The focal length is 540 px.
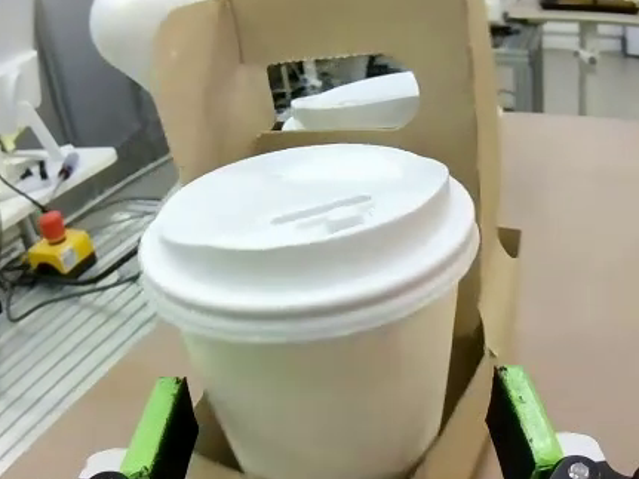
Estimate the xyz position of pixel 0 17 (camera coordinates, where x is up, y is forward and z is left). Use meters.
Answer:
(0.412, 0.813, 0.584)

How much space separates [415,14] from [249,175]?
6.9 centimetres

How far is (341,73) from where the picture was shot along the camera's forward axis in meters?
2.243

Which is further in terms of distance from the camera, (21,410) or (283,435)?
(21,410)

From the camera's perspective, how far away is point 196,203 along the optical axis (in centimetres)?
13.1

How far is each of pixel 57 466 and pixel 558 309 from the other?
340mm

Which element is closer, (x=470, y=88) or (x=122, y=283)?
(x=470, y=88)

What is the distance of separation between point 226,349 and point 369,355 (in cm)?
3.2

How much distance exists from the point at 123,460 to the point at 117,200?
3.338 feet

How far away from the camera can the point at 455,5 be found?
0.466 ft

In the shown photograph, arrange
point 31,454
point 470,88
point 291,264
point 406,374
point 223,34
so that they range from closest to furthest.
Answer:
point 291,264, point 406,374, point 470,88, point 223,34, point 31,454

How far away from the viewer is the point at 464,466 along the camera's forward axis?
0.217 metres

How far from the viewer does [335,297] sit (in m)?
0.106

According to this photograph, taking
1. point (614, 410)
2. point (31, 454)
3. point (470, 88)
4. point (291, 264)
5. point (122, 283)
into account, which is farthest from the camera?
point (122, 283)

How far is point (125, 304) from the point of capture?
2.302 feet

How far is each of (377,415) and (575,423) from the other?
0.184m

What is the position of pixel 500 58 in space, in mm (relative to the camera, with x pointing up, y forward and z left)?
(667, 1843, -667)

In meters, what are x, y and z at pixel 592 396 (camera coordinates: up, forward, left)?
(-0.088, 0.269, -0.154)

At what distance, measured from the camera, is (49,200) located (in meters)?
0.840

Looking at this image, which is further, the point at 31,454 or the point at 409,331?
the point at 31,454

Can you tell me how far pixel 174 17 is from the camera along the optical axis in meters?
0.152

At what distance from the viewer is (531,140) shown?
2.035 feet
